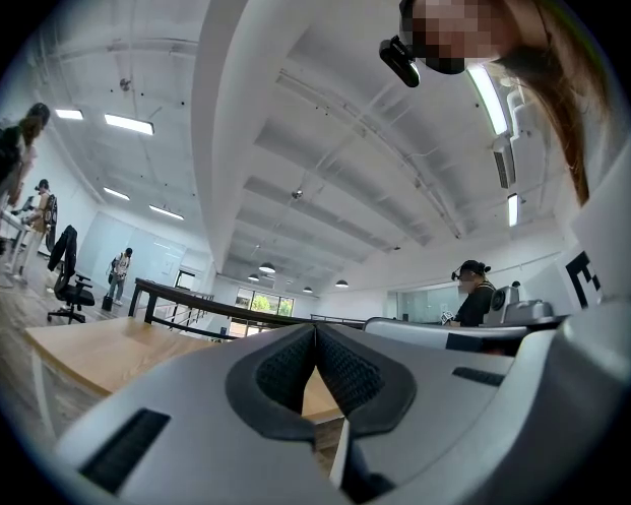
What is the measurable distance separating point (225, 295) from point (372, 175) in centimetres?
760.1

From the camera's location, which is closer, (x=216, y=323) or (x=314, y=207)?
(x=314, y=207)

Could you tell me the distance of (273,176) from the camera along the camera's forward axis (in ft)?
11.581

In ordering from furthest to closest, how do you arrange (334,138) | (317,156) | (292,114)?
(317,156), (334,138), (292,114)

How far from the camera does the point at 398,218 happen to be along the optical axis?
14.131ft

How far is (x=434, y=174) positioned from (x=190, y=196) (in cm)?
698.5

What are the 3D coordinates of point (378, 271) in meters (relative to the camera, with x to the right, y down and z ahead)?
(2.806, 0.867, 6.549)

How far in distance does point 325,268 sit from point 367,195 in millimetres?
4720

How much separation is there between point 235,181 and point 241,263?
559.6cm

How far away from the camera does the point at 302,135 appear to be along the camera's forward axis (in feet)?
7.956

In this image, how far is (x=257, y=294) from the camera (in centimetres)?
702.1

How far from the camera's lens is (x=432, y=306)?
5.956 metres

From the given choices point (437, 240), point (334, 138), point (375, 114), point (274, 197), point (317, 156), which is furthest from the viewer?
point (437, 240)

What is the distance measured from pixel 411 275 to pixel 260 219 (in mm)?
6126

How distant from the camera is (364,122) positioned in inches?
72.96

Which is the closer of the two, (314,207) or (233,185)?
(233,185)

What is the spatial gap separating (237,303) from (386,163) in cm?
782.2

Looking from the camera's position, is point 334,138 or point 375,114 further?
point 334,138

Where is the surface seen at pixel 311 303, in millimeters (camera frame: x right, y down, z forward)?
(-213, 2657, 7803)

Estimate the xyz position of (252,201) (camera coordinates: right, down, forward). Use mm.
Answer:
(-1953, -1575, 4436)

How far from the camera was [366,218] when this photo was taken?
465.8 centimetres

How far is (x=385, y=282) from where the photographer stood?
615.4cm

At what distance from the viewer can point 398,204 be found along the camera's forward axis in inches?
147.62
